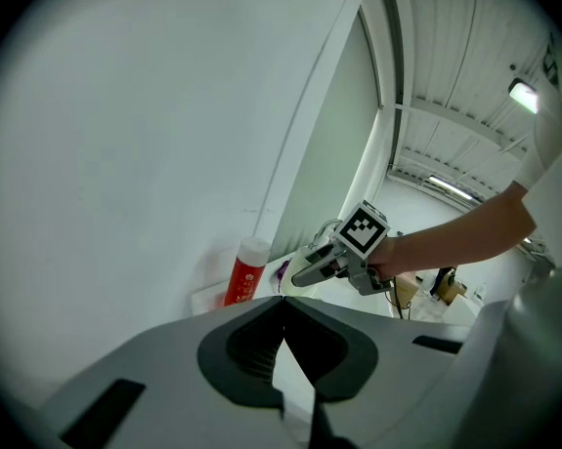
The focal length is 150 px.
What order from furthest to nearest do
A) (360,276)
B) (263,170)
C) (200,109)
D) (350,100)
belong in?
1. (350,100)
2. (263,170)
3. (360,276)
4. (200,109)

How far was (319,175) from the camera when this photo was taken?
0.921 m

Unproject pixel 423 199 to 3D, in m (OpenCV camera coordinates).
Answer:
(4.698, -0.831, 3.644)

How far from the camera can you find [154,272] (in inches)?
8.20

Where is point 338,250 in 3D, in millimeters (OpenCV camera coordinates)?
(101, 46, 246)

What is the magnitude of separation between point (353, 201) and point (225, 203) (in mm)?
1906

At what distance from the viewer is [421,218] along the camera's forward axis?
369.3cm

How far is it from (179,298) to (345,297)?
81.5cm

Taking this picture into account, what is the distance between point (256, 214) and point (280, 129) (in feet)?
0.668

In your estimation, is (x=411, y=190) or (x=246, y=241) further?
(x=411, y=190)

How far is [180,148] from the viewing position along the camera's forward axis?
17.2 centimetres

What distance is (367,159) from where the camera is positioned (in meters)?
1.699

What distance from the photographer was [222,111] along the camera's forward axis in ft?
0.619

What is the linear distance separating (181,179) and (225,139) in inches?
3.74

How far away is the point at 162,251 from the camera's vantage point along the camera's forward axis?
0.689 ft

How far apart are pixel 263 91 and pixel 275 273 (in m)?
0.511

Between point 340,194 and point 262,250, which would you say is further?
point 340,194

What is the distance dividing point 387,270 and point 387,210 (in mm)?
5297

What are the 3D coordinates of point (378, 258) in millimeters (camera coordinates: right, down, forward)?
(166, 58, 219)

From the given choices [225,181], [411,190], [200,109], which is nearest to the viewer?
[200,109]

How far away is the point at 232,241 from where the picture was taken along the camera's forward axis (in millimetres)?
332

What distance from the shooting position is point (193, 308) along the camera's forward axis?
27.6 centimetres

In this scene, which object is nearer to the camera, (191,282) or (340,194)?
(191,282)
